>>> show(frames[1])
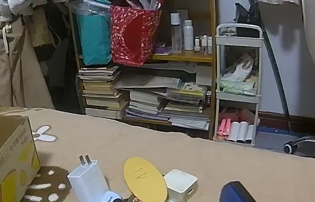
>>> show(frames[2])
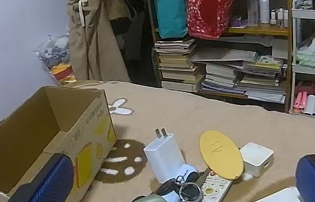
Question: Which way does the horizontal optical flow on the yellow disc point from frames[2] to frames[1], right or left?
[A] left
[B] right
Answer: A

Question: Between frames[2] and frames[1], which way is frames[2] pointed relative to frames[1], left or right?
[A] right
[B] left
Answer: B

